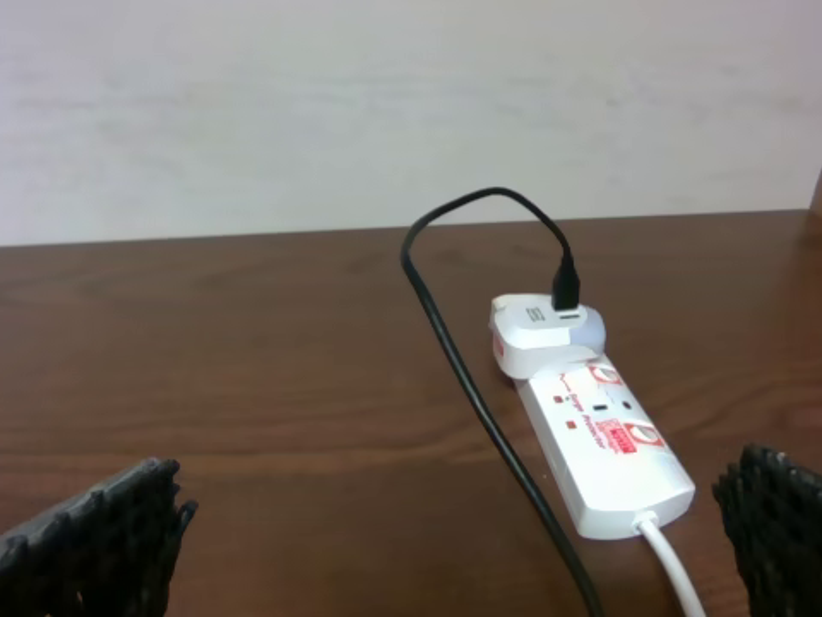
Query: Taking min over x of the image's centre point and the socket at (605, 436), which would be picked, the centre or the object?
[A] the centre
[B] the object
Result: A
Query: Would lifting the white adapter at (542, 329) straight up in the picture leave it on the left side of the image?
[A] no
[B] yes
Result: A
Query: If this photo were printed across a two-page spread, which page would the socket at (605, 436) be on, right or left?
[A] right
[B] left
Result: A
